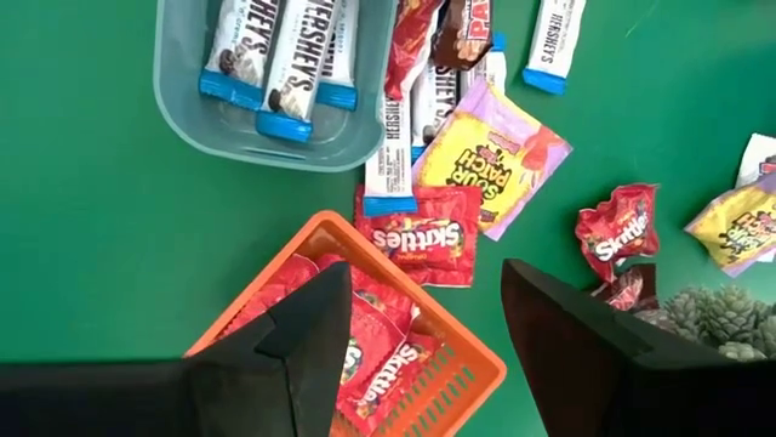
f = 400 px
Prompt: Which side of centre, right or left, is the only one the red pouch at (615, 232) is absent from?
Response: Left

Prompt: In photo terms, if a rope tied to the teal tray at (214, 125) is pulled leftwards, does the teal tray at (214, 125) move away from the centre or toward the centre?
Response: Away from the centre

